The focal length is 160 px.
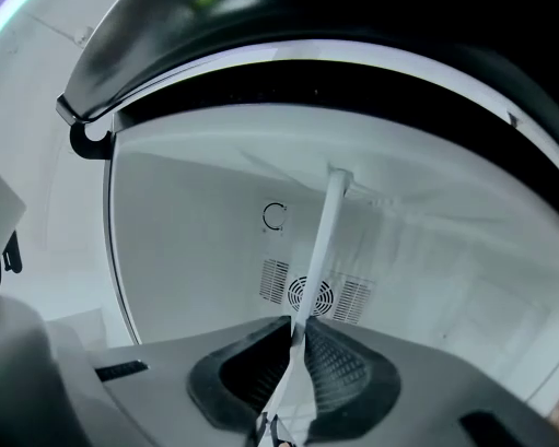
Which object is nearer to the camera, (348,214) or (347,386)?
(347,386)

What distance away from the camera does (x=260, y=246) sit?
28.5 centimetres

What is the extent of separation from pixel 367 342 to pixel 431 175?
0.078 m

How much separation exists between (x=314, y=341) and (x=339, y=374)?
1.00 inches

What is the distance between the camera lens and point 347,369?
0.056 metres

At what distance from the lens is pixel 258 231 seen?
0.284 metres

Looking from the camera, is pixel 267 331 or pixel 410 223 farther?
pixel 410 223

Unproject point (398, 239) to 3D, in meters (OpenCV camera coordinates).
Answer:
(0.177, 0.022, 0.209)

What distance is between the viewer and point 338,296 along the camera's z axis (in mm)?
246

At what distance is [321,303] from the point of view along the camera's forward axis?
10.00 inches

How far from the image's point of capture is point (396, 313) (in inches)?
8.31

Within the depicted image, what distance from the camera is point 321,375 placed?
7.4 cm

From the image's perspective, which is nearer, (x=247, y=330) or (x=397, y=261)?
(x=247, y=330)

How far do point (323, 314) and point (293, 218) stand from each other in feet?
0.571

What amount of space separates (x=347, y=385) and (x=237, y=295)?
10.02 inches

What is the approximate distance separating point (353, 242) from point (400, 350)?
7.66 inches

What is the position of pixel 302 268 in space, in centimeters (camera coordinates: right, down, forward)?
(3.7, 7.3, 26.1)

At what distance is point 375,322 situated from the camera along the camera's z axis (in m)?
0.225

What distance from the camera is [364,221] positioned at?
0.739 feet

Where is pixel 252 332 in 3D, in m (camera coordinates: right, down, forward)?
(-0.016, 0.058, 0.077)

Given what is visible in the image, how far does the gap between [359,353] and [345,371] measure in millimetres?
15

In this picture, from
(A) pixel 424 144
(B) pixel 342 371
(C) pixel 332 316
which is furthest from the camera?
(C) pixel 332 316

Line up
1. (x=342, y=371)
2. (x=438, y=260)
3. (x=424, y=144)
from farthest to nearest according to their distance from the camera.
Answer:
(x=438, y=260), (x=342, y=371), (x=424, y=144)
